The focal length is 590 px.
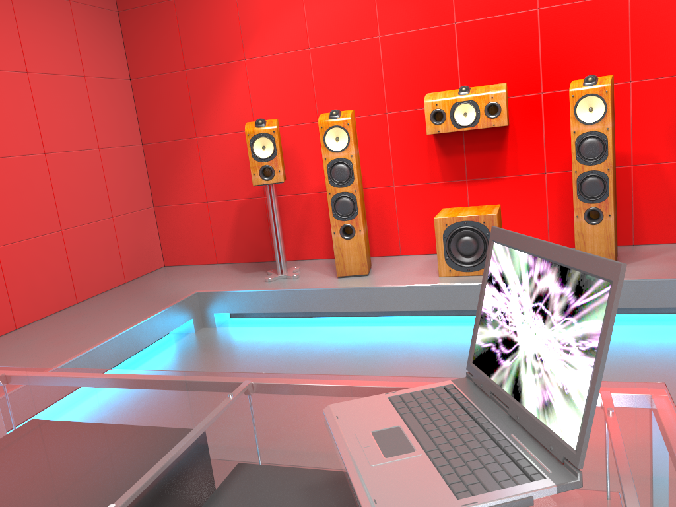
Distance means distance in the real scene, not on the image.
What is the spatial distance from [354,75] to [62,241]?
7.33ft

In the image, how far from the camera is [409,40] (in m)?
3.83

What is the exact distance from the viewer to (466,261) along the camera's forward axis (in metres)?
3.43

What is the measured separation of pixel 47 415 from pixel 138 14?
157 inches

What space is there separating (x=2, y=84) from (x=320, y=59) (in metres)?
1.98

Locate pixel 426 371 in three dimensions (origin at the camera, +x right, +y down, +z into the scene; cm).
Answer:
(42, 56, 281)

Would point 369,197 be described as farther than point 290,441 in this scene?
Yes

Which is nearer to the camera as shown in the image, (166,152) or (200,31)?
(200,31)

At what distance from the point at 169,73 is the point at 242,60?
0.62 metres

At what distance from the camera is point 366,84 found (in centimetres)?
399

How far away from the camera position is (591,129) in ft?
10.3

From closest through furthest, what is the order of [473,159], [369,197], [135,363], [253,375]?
[253,375]
[135,363]
[473,159]
[369,197]

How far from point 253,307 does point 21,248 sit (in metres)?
1.43

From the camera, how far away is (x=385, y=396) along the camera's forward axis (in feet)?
3.32

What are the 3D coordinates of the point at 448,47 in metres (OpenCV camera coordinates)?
(0.71, -1.33, 3.77)

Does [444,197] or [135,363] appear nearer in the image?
[135,363]

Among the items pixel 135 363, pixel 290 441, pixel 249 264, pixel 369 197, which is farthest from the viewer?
pixel 249 264

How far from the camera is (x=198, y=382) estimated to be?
1.22 m

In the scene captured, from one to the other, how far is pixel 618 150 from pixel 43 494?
3.61m

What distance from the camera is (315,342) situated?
11.1 feet

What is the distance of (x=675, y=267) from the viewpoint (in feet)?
10.3

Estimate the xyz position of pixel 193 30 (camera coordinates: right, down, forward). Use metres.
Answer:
(-1.06, -1.63, 4.29)

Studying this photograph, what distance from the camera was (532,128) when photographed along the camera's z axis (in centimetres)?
372
